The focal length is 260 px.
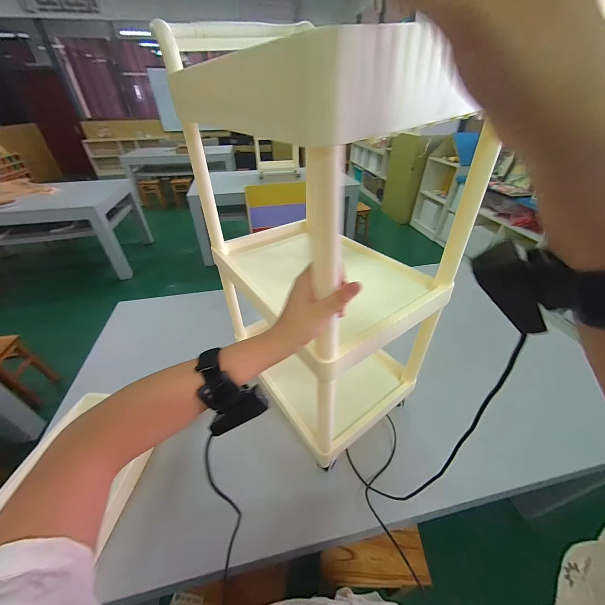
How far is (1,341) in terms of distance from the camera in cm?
145.8

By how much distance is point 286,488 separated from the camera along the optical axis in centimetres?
59.1

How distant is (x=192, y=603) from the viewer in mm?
709

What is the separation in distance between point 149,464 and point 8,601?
615 mm

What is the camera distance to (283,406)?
664mm

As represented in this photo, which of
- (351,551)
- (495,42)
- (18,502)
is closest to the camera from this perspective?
(495,42)

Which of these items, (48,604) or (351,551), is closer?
(48,604)

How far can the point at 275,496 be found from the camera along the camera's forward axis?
0.578 meters

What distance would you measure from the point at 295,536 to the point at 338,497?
0.385 ft

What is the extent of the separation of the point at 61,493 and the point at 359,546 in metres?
0.953

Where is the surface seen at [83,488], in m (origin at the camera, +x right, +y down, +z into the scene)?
(-0.179, 0.152, 0.213)

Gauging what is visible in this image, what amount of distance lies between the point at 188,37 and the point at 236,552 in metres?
0.983

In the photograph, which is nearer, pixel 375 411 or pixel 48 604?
pixel 48 604

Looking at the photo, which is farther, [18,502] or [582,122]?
[18,502]

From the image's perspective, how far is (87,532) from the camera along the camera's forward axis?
0.205m

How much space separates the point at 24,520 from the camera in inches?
7.47

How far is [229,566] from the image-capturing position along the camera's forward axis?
0.488 metres

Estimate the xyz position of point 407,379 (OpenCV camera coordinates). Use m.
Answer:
(0.283, 0.207, 0.701)

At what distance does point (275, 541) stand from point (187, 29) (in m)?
1.005

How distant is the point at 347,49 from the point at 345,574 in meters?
1.091

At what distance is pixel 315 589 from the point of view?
28.88 inches

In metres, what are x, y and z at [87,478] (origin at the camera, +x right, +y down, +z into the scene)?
(-0.180, 0.147, 0.217)

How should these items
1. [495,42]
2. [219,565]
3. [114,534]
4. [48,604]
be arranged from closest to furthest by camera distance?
[495,42] < [48,604] < [219,565] < [114,534]
